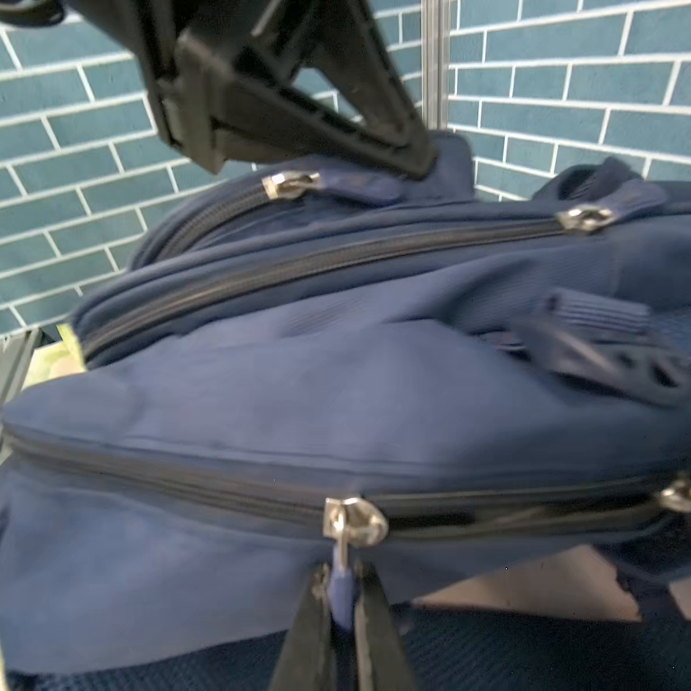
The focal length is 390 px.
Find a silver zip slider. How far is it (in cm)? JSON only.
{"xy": [356, 524], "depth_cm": 8.4}
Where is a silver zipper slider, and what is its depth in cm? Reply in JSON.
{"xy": [283, 185], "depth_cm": 12.7}
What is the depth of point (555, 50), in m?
0.488
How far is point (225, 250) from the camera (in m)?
0.120
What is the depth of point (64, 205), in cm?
55.3
